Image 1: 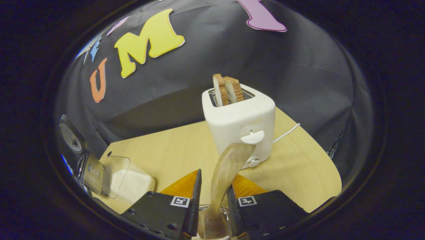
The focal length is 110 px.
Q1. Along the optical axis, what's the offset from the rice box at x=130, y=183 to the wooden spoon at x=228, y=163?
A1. approximately -5.4 in

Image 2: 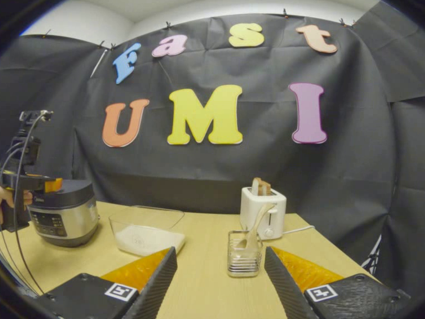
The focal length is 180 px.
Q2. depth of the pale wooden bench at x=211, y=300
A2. approximately 9.8 in

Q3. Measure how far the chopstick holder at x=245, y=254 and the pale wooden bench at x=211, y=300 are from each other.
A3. approximately 5.4 in

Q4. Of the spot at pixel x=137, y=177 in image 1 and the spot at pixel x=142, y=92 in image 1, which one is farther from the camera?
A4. the spot at pixel x=142, y=92 in image 1

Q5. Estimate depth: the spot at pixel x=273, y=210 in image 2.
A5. approximately 19.7 in

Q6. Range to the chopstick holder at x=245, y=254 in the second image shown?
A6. approximately 13.4 in

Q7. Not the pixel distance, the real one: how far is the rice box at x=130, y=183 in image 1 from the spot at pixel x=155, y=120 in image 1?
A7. approximately 14.2 in

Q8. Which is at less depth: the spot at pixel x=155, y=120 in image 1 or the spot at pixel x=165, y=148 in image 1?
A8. the spot at pixel x=165, y=148 in image 1

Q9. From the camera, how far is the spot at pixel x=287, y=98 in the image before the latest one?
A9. approximately 14.3 in

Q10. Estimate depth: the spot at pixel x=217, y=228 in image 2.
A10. approximately 25.5 in

